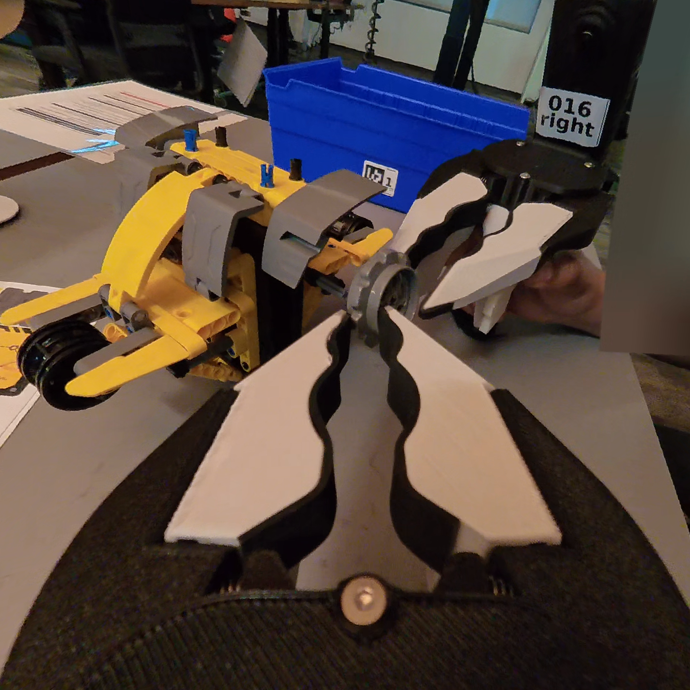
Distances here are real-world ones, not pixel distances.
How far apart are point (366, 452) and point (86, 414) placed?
150 millimetres

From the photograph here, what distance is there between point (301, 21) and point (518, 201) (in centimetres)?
551.0

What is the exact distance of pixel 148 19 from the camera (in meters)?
1.740

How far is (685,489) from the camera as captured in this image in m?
0.275

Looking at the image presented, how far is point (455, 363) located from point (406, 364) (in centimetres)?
1.4

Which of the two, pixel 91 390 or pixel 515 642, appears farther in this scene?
pixel 91 390

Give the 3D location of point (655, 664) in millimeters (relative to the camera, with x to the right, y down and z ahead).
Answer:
(40, 41, 46)

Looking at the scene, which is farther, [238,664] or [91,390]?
[91,390]

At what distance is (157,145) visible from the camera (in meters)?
0.184

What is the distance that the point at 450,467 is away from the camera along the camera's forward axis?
0.074m

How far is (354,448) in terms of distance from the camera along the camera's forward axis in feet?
0.720

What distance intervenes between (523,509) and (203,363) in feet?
0.498

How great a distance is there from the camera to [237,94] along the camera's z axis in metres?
2.968

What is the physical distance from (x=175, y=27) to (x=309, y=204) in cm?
239.1

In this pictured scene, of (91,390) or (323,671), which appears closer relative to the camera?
(323,671)

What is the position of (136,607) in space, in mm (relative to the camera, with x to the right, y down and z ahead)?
(-29, 37, 56)

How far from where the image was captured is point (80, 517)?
0.177m

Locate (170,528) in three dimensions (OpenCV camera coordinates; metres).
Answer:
(-0.029, 0.031, 0.066)

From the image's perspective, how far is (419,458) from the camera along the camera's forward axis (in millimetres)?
76

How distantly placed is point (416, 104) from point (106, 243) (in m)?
0.444

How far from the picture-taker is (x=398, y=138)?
0.404m
